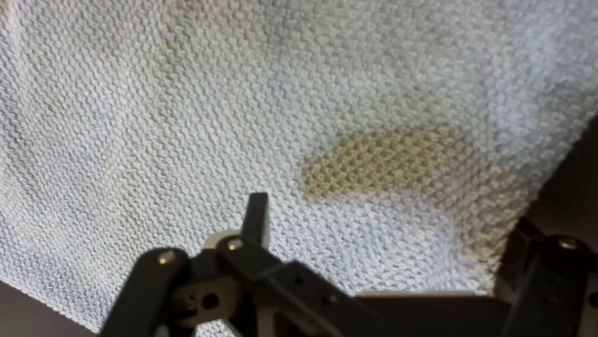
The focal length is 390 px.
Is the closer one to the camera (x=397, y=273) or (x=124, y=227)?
(x=397, y=273)

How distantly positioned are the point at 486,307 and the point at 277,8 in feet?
0.448

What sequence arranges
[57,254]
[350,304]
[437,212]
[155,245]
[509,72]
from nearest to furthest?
[350,304] < [509,72] < [437,212] < [155,245] < [57,254]

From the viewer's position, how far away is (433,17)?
0.147 m

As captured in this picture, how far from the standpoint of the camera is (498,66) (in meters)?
0.145

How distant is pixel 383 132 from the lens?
0.166 metres

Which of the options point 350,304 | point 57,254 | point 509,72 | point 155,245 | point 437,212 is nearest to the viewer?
point 350,304

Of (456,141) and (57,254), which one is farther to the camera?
(57,254)

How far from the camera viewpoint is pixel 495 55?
0.144 m

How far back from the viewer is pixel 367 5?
0.155 m

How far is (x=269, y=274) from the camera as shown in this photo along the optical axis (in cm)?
9.5

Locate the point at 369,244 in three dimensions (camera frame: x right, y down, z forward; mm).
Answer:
(33, 35, 181)

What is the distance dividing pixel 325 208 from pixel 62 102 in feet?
0.531

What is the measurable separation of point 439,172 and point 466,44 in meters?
0.051

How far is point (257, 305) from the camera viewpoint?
9.6cm

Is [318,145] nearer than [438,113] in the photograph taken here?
No

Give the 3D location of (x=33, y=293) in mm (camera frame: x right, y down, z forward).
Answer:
(-189, 89, 279)

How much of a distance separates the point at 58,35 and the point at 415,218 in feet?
0.669

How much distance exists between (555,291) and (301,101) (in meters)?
0.119

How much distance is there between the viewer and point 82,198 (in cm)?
24.2

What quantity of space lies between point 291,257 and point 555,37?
0.478ft

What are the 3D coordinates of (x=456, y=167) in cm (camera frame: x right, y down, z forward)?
(6.4, 0.0, 15.8)

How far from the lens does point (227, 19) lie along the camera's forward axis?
17.6cm
